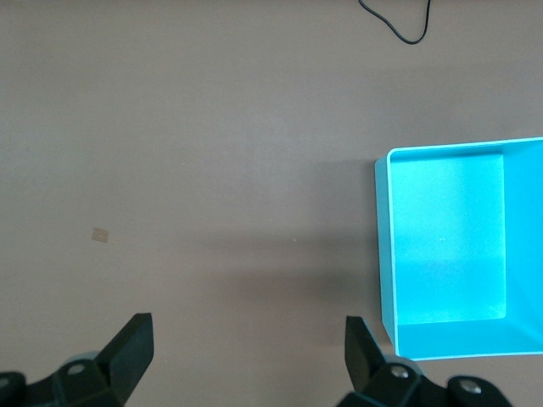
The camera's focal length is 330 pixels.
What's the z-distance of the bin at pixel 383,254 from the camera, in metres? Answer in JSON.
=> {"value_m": 0.535}
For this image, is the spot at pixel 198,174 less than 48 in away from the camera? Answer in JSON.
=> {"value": true}
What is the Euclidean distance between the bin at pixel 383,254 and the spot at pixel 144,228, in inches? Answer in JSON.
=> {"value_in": 16.5}
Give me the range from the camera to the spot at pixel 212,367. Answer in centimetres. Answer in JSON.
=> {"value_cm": 60.6}
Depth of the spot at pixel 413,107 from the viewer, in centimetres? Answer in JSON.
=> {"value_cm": 56.0}
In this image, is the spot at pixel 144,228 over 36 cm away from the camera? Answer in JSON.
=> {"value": true}
